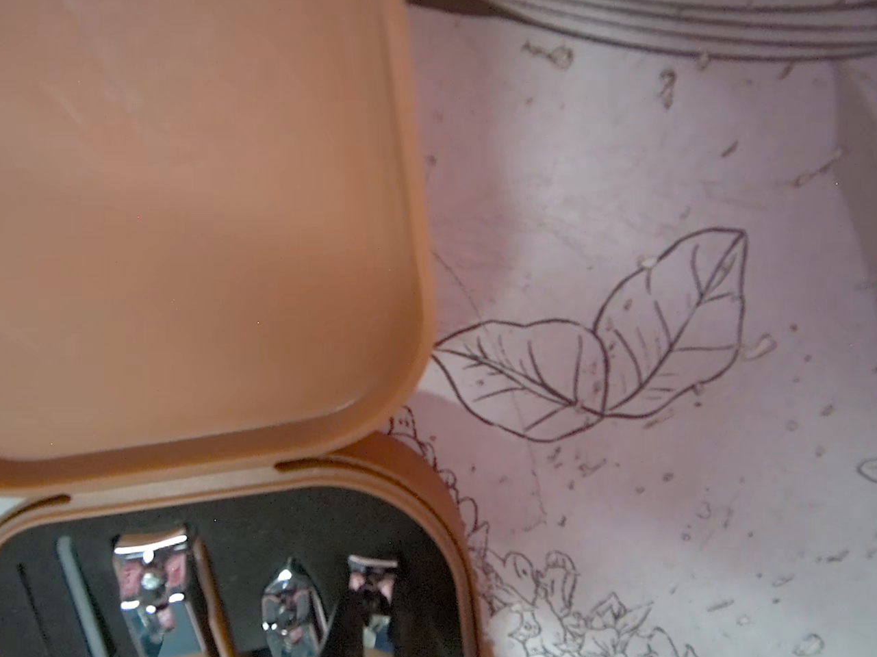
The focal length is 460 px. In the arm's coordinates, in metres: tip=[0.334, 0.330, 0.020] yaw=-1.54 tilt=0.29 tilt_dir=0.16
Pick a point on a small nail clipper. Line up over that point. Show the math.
Small nail clipper: at (372, 570)
Spot straight below the gripper: (381, 612)
Gap right in the picture ~ -0.002 m
Gap up in the picture ~ 0.011 m
Picture right, in the arm's axes = (cos(yaw), sin(yaw)) = (cos(-1.54), sin(-1.54)) = (0.031, -1.000)
Picture up, in the arm's axes = (-sin(yaw), cos(yaw)) = (1.000, 0.031)
Move = gap right * picture right + gap up * picture up = -0.002 * (0.031, -1.000) + 0.011 * (1.000, 0.031) = (0.011, 0.002) m
New position = tip + move = (0.334, 0.330) + (0.011, 0.002) = (0.345, 0.332) m
Distance to move = sqrt(0.011**2 + 0.002**2) = 0.011 m
Already lined up (within 0.02 m)? 0.011 < 0.02, so yes
